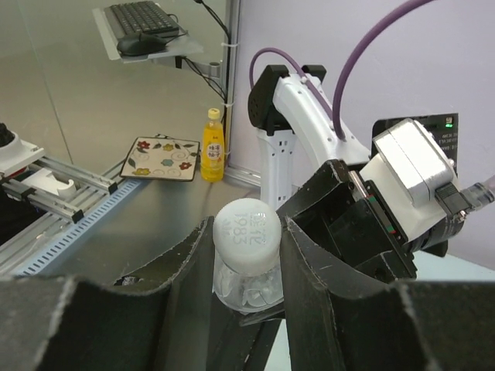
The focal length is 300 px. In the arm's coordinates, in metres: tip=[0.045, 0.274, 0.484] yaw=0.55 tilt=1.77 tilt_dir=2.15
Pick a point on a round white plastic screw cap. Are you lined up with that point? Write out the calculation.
Round white plastic screw cap: at (246, 232)
Going straight down, the gripper lands at: (248, 221)
Offset right in the image ≈ -0.001 m
Offset up in the image ≈ -0.012 m
Image right, in the arm's axes = (cos(yaw), sin(yaw)) = (cos(0.55), sin(0.55)) = (0.853, 0.523)
Image up, in the arm's axes = (-sin(yaw), cos(yaw)) = (-0.523, 0.853)
Move = offset right * image right + offset up * image up = -0.001 * (0.853, 0.523) + (-0.012) * (-0.523, 0.853) = (0.005, -0.011) m
Goal = tip + move = (0.045, 0.274) + (0.005, -0.011) = (0.050, 0.263) m
Length of the move = sqrt(0.005^2 + (-0.011)^2) = 0.012 m
Lined up (within 0.02 m)? 0.012 < 0.02, so yes
